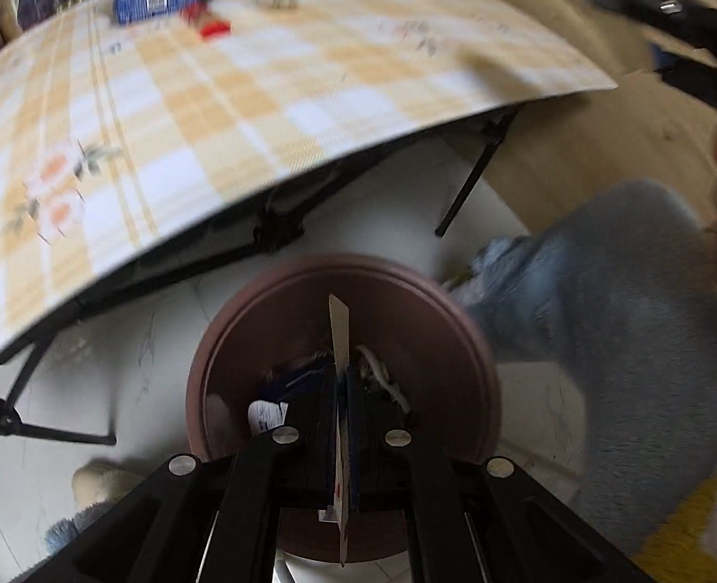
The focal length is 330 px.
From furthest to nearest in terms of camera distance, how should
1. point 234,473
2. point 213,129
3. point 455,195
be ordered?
point 455,195 → point 213,129 → point 234,473

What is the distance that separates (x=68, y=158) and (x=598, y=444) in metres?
0.38

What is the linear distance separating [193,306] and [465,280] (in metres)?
0.49

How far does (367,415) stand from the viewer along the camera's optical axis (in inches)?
3.54

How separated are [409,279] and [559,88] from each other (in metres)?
0.26

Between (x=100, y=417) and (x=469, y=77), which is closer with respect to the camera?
(x=469, y=77)

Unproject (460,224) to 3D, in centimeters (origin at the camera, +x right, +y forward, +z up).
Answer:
(25.4, 79.0, 16.5)

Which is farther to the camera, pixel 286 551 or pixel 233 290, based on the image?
pixel 233 290

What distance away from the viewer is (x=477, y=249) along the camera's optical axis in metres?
0.77

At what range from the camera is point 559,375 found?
702 millimetres

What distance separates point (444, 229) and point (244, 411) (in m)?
0.58

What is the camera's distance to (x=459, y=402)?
1.001ft

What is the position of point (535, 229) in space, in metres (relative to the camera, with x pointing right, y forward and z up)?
(0.488, 0.815, 0.166)

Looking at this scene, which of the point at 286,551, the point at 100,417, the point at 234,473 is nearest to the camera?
the point at 234,473

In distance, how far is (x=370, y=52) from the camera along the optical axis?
0.606 ft

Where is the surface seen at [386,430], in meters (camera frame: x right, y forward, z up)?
(0.008, 0.081, -0.036)

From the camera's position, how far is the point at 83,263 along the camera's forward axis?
0.09 metres

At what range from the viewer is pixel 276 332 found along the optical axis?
0.32 m

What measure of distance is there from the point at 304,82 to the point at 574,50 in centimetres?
57.0

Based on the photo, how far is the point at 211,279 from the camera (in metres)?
0.62

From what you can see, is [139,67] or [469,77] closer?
[139,67]

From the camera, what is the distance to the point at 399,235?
29.06 inches

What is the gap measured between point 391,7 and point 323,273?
11.12 inches
